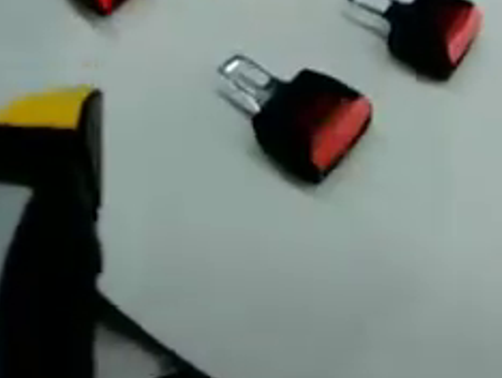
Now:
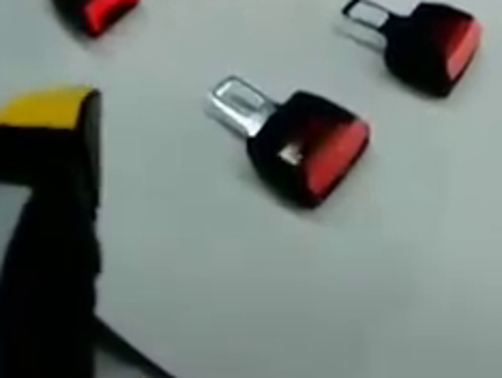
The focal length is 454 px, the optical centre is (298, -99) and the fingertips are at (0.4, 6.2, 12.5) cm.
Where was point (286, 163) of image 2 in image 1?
[291, 140]
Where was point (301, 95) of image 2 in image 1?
[306, 73]
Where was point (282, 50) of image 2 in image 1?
[287, 31]
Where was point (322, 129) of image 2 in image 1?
[327, 108]
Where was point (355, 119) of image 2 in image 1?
[358, 97]
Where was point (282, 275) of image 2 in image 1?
[287, 250]
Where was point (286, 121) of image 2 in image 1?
[291, 99]
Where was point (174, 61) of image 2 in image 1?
[182, 40]
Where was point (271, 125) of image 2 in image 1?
[276, 103]
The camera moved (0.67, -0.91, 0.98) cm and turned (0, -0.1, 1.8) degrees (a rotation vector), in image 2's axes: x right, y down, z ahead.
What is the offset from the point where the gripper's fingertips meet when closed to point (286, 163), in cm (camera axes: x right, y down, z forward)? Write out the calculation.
Match in image 1: (291, 140)
Lens distortion: too large to triangulate
Estimated depth ≈ 18.8 cm
Right of the camera ≈ -0.6 cm
Down from the camera ≈ 12.3 cm
From the fingertips = (right, down, depth) - fingertips = (-0.6, 12.3, 18.8) - (0.4, 6.2, 12.5) = (-1.0, 6.1, 6.3) cm
Between the fingers? no
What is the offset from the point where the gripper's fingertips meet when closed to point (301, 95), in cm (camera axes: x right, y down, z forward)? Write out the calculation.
Match in image 1: (306, 73)
Lens distortion: too large to triangulate
Estimated depth ≈ 22.4 cm
Right of the camera ≈ 0.2 cm
Down from the camera ≈ 10.2 cm
From the fingertips = (right, down, depth) - fingertips = (0.2, 10.2, 22.4) - (0.4, 6.2, 12.5) = (-0.2, 4.0, 9.9) cm
Between the fingers? no
